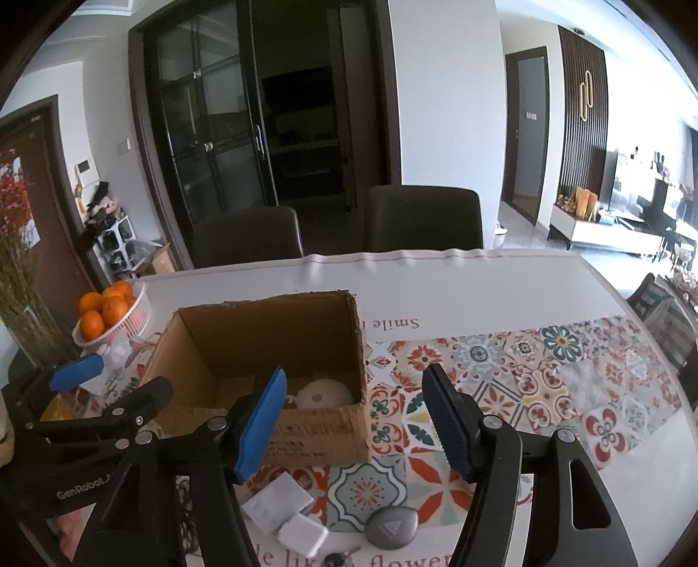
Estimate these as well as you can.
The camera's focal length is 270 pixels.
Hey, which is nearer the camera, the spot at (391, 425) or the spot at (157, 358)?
the spot at (157, 358)

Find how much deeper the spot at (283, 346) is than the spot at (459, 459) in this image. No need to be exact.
29 cm

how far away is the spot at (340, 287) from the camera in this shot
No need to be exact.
56 cm

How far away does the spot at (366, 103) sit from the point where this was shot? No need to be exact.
122 cm

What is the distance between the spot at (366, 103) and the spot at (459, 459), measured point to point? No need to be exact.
163 cm

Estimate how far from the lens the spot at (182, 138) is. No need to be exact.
120 cm

